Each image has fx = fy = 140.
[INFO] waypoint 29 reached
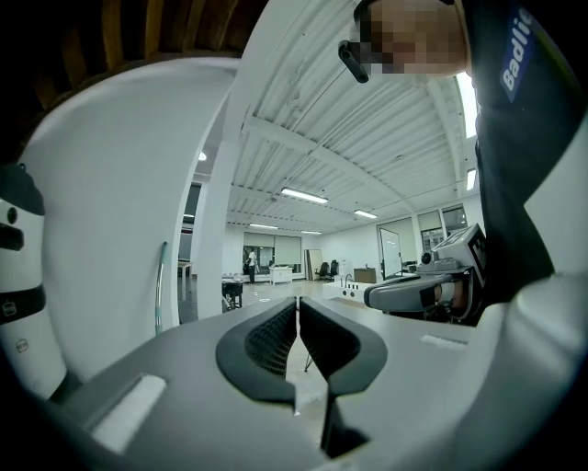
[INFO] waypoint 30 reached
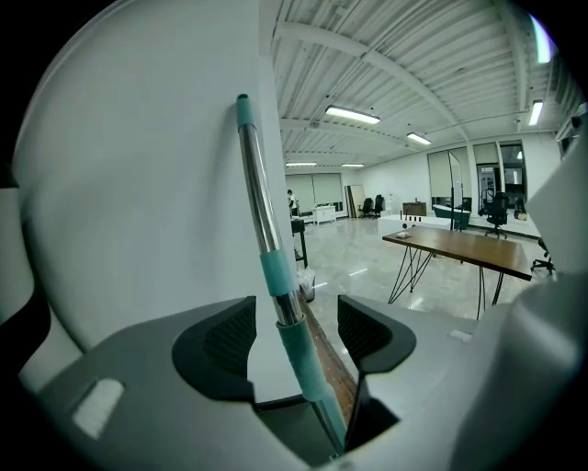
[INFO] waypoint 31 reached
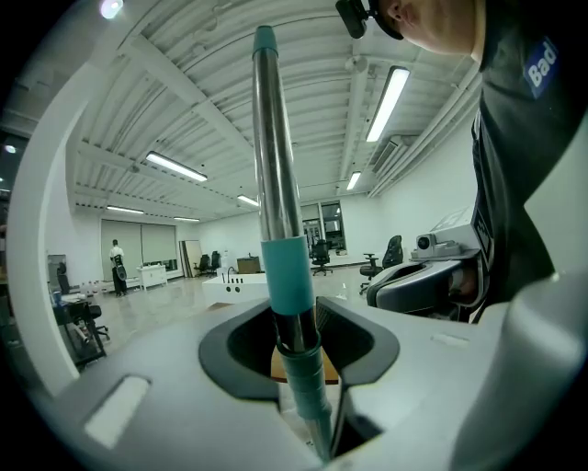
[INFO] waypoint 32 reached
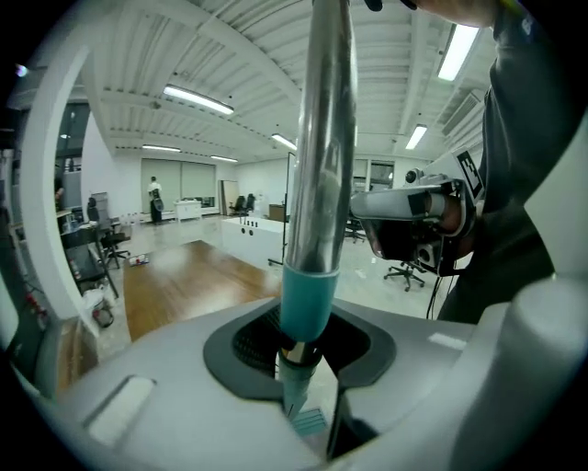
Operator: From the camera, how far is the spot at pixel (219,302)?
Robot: 0.43 m
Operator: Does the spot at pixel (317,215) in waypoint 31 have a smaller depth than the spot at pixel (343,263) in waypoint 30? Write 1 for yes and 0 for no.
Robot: 0
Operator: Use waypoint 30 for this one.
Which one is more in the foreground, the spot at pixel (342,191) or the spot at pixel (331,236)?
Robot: The spot at pixel (331,236)
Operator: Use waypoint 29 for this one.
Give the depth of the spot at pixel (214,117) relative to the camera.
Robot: 0.67 m
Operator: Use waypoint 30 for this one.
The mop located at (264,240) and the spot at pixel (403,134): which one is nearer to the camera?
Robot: The mop located at (264,240)
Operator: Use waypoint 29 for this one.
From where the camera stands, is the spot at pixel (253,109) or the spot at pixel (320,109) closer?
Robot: The spot at pixel (253,109)
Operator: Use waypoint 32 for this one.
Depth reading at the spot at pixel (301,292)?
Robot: 0.07 m
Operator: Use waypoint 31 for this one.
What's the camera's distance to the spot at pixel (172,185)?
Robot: 2.51 m
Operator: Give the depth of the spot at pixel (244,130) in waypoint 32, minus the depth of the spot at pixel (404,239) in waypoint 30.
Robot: 2.17 m
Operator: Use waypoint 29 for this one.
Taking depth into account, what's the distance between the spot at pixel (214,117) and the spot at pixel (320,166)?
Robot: 2.07 m
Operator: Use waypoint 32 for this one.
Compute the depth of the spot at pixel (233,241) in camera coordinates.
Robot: 2.61 m
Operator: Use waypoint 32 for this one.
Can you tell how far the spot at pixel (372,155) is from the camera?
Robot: 3.76 m
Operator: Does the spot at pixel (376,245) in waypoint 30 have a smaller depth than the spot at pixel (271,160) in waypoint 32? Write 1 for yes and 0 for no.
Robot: 1
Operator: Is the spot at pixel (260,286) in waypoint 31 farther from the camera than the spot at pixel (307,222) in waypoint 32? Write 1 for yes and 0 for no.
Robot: 1
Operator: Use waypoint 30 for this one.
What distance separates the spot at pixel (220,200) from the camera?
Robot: 0.18 m
